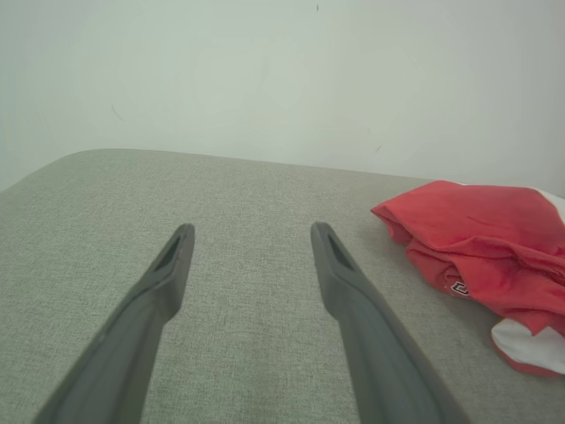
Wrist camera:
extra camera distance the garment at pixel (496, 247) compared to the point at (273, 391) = 57 millimeters
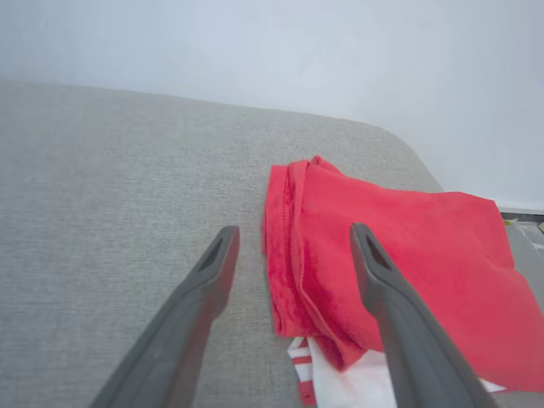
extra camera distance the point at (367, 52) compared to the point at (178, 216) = 254 millimeters
